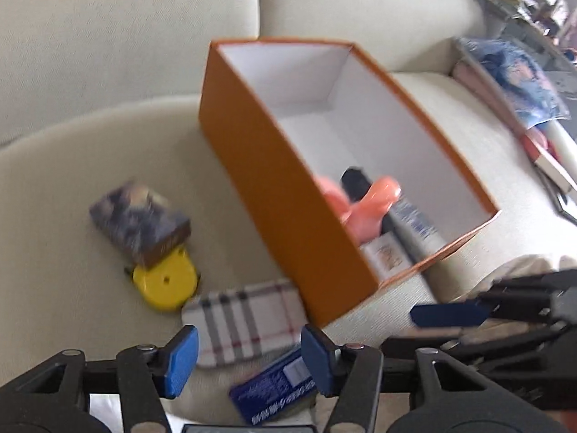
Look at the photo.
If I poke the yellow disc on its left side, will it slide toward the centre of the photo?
yes

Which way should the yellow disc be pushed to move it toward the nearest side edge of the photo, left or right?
left

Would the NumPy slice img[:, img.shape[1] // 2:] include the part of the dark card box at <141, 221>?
no

